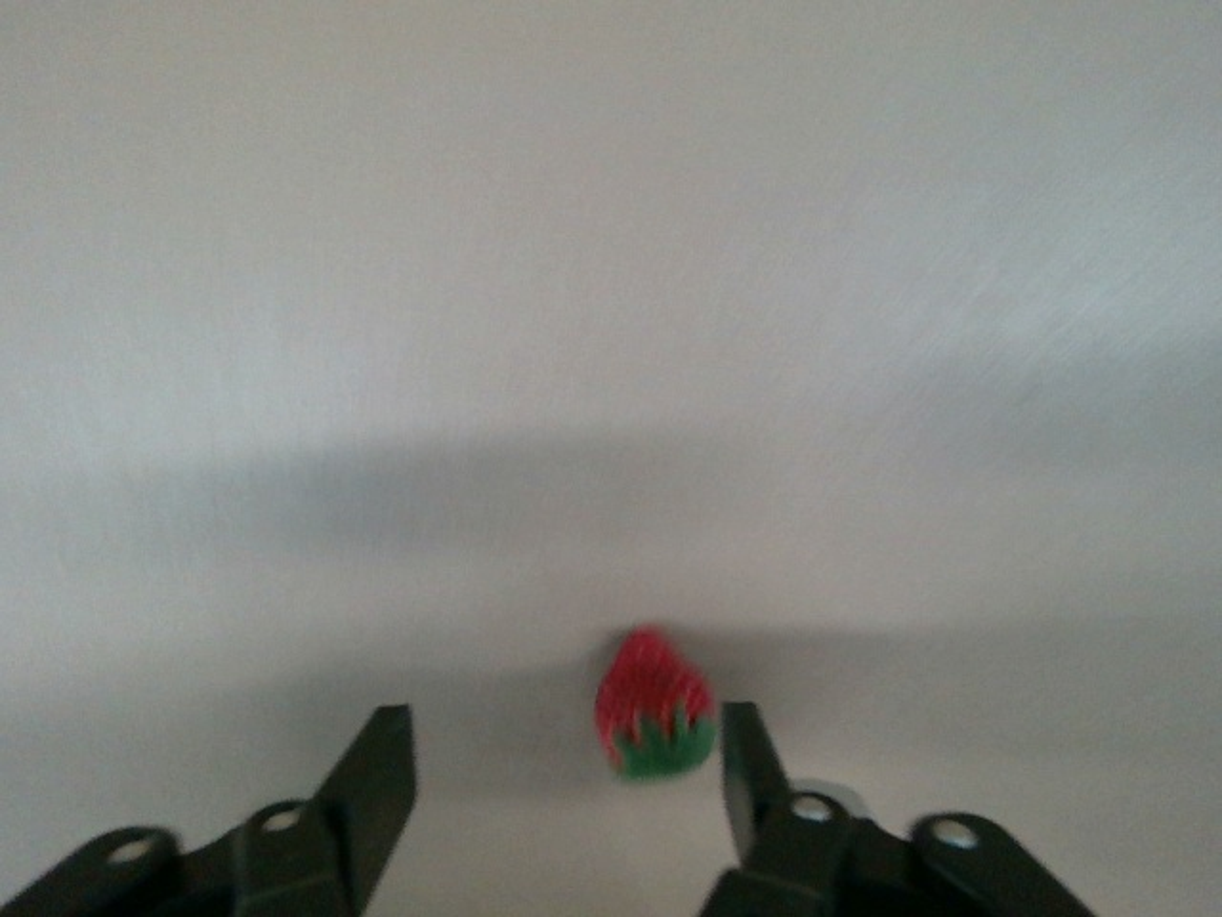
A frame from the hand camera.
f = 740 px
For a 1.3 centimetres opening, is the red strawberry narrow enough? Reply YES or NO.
NO
